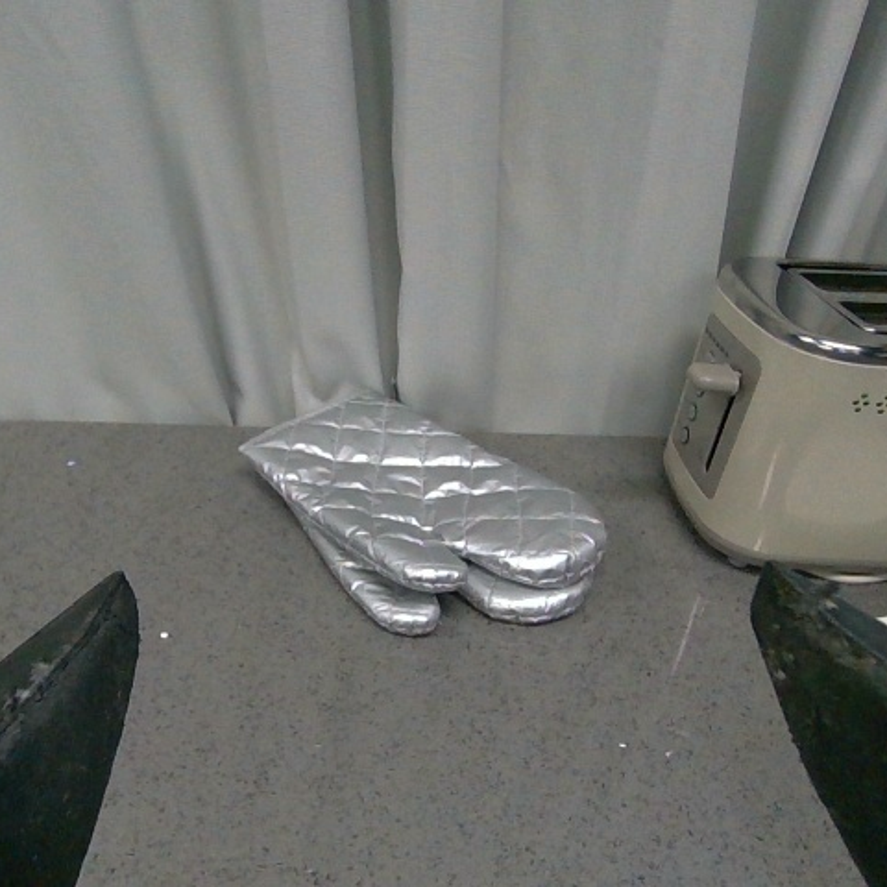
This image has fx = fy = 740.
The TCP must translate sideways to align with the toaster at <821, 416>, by twenty-seven centimetres to the right.
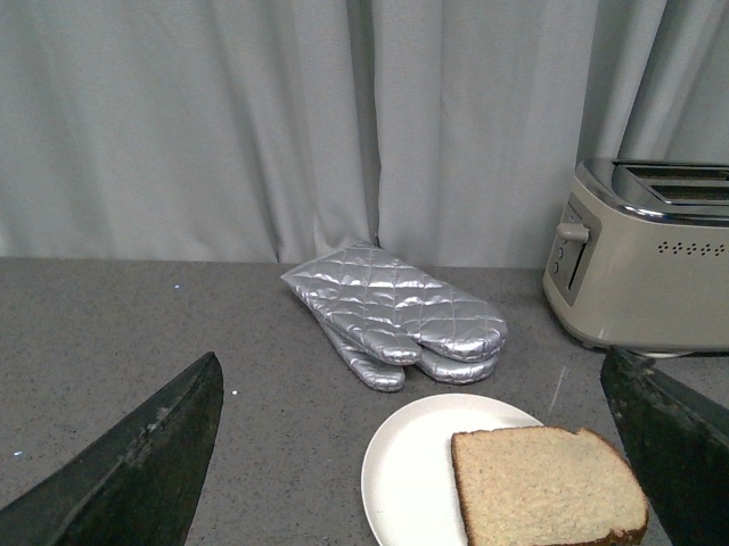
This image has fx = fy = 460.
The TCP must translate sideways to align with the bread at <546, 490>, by thirteen centimetres to the right.
